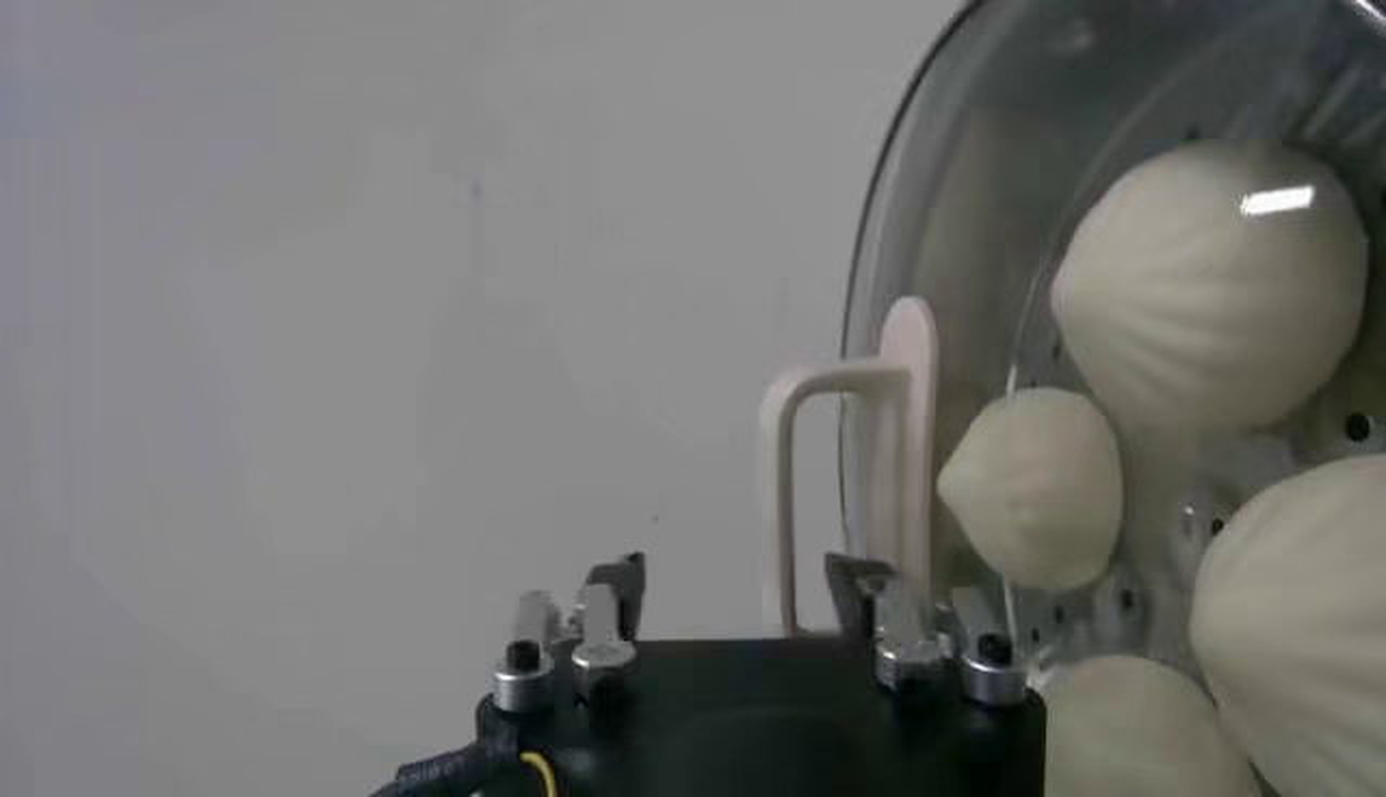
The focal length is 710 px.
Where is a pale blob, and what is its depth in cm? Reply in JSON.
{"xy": [1031, 471], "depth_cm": 25.1}
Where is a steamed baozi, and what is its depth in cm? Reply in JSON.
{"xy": [1287, 626], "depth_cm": 12.4}
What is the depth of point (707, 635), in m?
0.518
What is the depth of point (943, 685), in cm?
15.3
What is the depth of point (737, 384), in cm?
50.1
